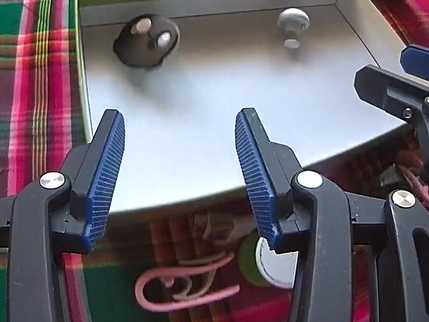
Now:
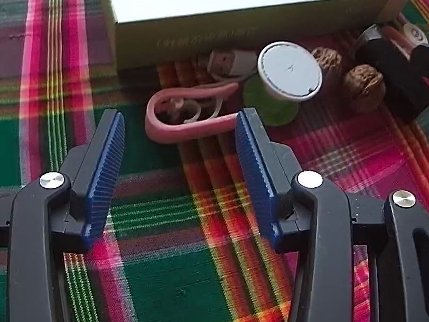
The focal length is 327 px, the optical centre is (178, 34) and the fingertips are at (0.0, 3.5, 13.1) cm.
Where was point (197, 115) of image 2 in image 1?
[188, 289]
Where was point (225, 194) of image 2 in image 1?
out of view
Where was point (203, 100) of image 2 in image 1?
[195, 275]
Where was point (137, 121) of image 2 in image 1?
[125, 291]
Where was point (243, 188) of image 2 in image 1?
out of view
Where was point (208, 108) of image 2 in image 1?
[200, 279]
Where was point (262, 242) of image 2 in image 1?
out of view
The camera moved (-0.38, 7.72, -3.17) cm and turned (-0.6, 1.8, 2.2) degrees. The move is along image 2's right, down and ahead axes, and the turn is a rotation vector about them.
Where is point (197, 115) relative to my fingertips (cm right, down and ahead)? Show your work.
In image 1: (188, 289)
Lens distortion: too large to triangulate
Depth ≈ 14.9 cm
Right of the camera = (x − centre x) × depth / focal length = (197 − 178) × 14.9 / 327 = 0.9 cm
Down from the camera = (y − centre y) × depth / focal length = (115 − 34) × 14.9 / 327 = 3.7 cm
Offset = (right, down, depth) − fingertips = (0.9, 3.7, 14.9) − (0.0, 3.5, 13.1) = (0.9, 0.2, 1.8) cm
Would the fingertips close on that exact spot? no
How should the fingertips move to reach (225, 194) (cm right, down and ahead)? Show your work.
In image 1: out of view, so can't triangulate
Depth ≈ 13.4 cm
Right of the camera ≈ 2.1 cm
Down from the camera ≈ 7.2 cm
Offset = (right, down, depth) − fingertips = (2.1, 7.2, 13.4) − (0.0, 3.5, 13.1) = (2.1, 3.7, 0.3) cm
Would the fingertips close on that exact spot? no
